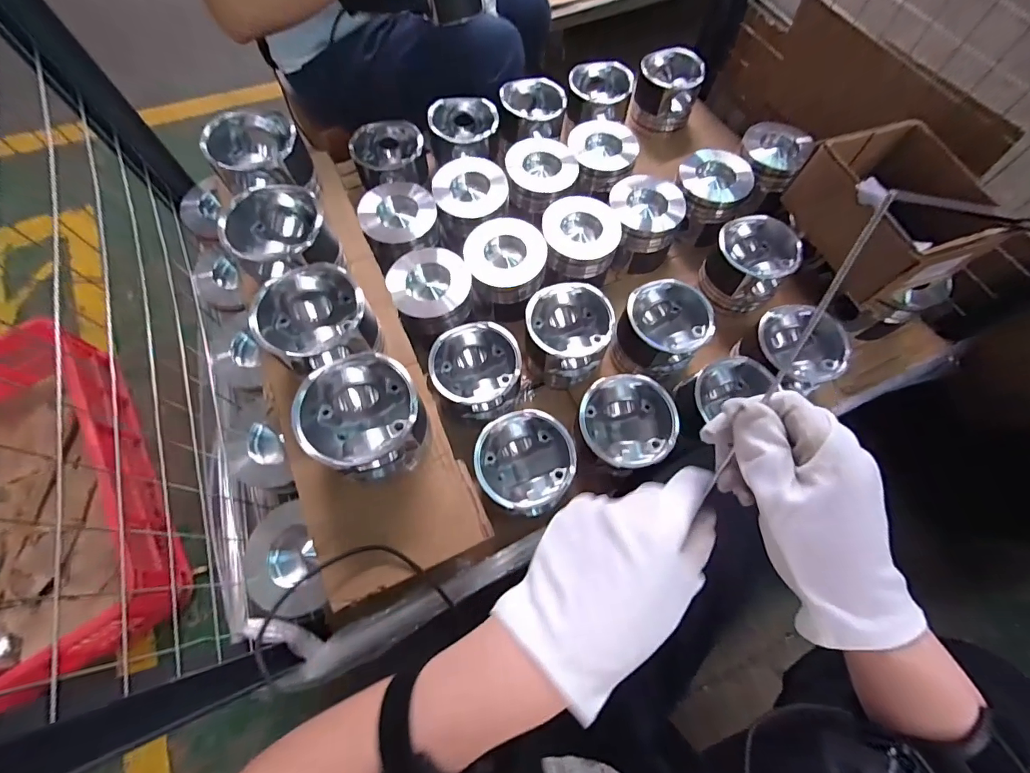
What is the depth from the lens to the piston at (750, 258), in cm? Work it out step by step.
Edges: (702, 264), (800, 264)
Physical size across the line of sight ≈ 14.8 cm
Size in pixels = 800 − 702 = 98 px
Focal length ≈ 430 px
Depth = focal length × physical size ÷ size in pixels = 430 × 14.8 ÷ 98 = 64.9 cm
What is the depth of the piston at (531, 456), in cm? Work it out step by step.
Edges: (524, 408), (525, 516)
Physical size across the line of sight ≈ 13.2 cm
Size in pixels = √((525 − 524)² + (516 − 408)²) = 108 px
Depth = focal length × physical size ÷ size in pixels = 430 × 13.2 ÷ 108 = 52.6 cm
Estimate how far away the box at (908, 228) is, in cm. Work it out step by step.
Edges: (816, 251), (964, 164)
Physical size across the line of sight ≈ 22.9 cm
Size in pixels = √((964 − 816)² + (251 − 164)²) = 172 px
Depth = focal length × physical size ÷ size in pixels = 430 × 22.9 ÷ 172 = 57.2 cm
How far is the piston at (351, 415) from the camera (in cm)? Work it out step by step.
Edges: (290, 415), (426, 416)
Physical size across the line of sight ≈ 14.0 cm
Size in pixels = √((426 − 290)² + (416 − 415)²) = 136 px
Depth = focal length × physical size ÷ size in pixels = 430 × 14.0 ÷ 136 = 44.3 cm
